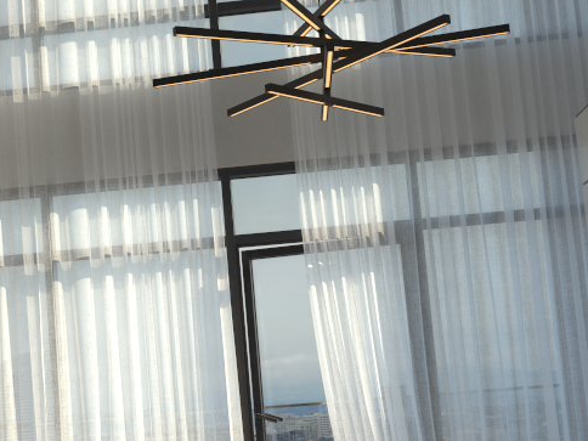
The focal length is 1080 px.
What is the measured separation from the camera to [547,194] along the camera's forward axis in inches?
267

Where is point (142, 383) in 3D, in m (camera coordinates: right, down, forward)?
(-0.93, 1.00, 6.54)

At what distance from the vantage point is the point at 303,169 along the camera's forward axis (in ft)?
21.9

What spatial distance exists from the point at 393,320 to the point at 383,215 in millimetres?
641

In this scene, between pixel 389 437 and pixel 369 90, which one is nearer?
pixel 389 437

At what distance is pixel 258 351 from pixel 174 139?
148 cm

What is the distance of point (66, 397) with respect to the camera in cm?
659

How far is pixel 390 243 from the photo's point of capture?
6.61m

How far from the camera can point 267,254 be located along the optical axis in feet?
23.2

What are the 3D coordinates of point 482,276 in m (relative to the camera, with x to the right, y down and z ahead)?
(1.13, 0.34, 6.61)

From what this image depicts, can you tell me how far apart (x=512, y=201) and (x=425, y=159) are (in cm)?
58

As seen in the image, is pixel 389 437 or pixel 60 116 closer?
pixel 389 437

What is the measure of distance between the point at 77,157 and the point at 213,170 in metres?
0.92

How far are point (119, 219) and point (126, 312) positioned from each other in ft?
1.93

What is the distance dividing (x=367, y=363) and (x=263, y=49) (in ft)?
7.18

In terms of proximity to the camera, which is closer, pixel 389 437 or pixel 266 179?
pixel 389 437

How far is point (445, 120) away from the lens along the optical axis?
677cm

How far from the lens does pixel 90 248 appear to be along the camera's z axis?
6655mm

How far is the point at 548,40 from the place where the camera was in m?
6.85

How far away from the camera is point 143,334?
6.59 meters

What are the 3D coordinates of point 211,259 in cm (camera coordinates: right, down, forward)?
(-52, 24, 676)
